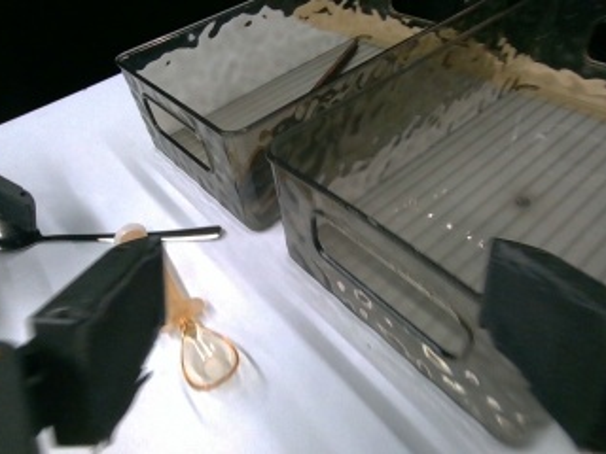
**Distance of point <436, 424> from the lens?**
0.177 metres

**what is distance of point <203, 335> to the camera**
0.216 metres

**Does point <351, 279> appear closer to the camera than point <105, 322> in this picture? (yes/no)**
no

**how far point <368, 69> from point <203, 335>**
0.180 metres

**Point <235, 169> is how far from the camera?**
0.225 metres

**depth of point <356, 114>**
0.229 metres

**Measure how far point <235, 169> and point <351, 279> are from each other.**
0.087 metres

